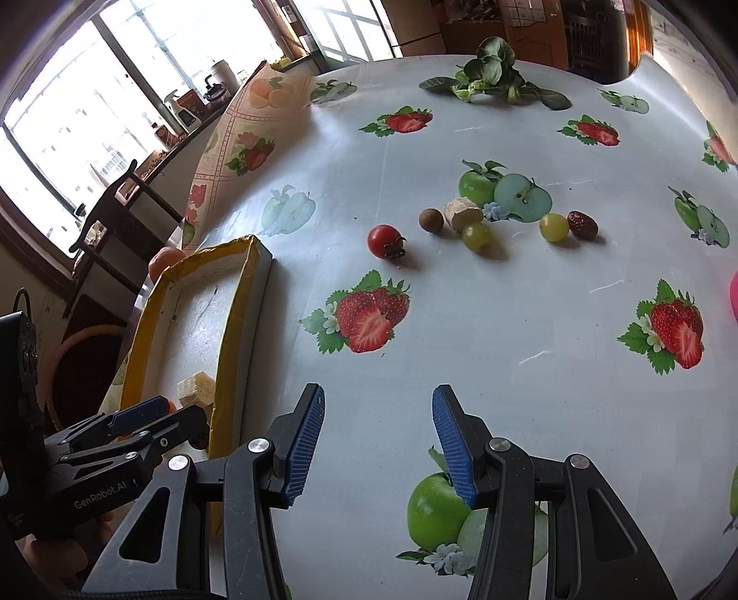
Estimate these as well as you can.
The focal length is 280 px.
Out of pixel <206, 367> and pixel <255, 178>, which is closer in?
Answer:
Pixel <206, 367>.
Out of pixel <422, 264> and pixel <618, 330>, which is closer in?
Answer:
Pixel <618, 330>.
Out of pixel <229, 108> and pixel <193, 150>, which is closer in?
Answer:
Pixel <229, 108>.
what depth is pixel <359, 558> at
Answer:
0.13 meters.
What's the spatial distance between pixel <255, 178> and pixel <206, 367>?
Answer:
0.30 meters.
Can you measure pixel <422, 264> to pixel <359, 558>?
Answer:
0.23 meters.
